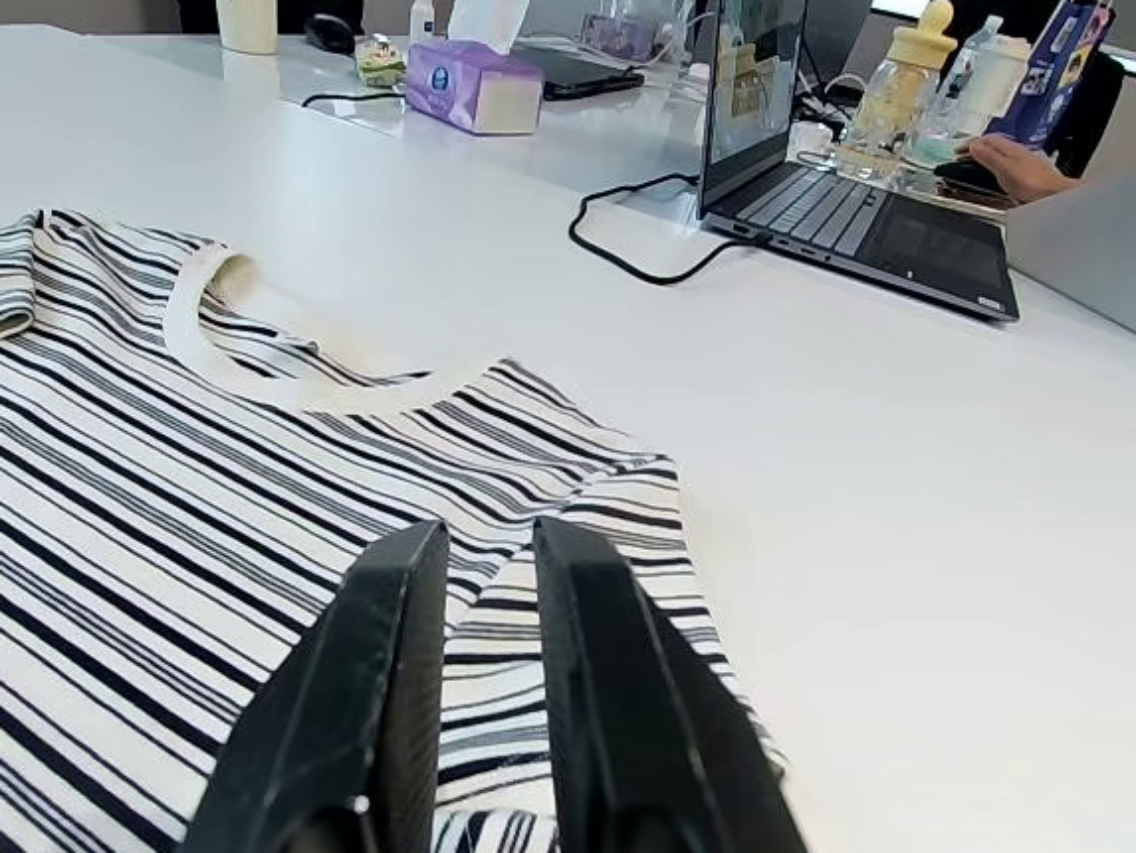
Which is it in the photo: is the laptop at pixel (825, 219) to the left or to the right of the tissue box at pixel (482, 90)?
right

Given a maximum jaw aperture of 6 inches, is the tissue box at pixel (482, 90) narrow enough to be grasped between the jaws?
yes

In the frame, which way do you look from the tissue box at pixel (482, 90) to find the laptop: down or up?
down

